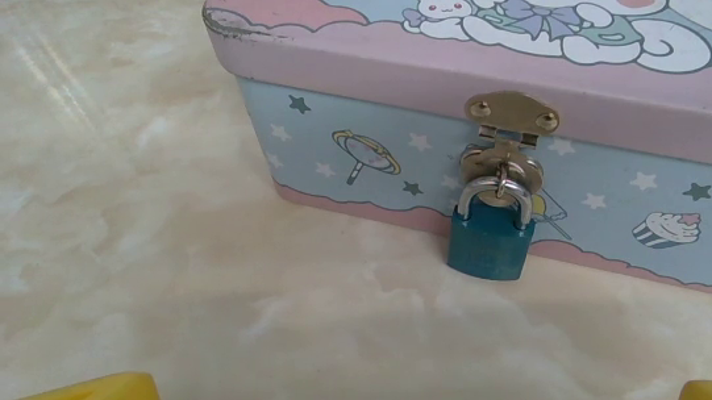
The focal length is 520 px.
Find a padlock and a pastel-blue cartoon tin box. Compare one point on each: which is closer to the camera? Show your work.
Padlock: pixel (490, 236), depth ≈ 15.4 cm
Pastel-blue cartoon tin box: pixel (665, 26), depth ≈ 12.9 cm
Depths: 12.9 < 15.4
Answer: pastel-blue cartoon tin box
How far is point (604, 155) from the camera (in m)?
0.13
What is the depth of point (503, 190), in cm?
14.3
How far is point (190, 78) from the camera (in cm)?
23.8
